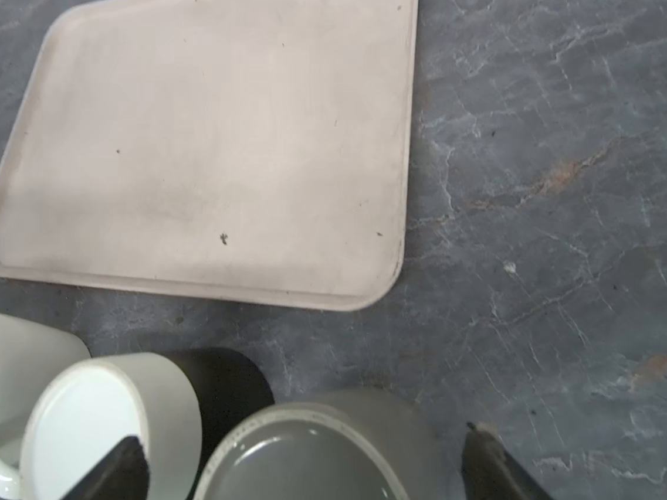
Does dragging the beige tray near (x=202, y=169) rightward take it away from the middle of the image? no
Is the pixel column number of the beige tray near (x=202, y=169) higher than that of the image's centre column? no
